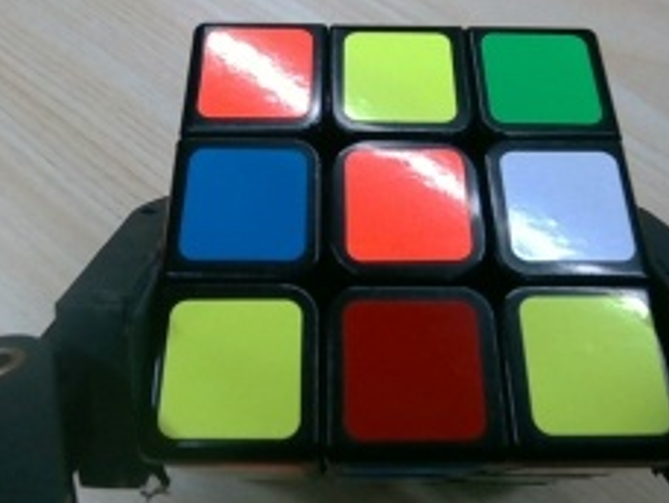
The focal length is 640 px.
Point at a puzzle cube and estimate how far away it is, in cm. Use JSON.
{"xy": [413, 238], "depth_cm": 6.8}
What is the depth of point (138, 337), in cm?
6.4
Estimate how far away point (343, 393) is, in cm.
6.1
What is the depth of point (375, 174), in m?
0.071
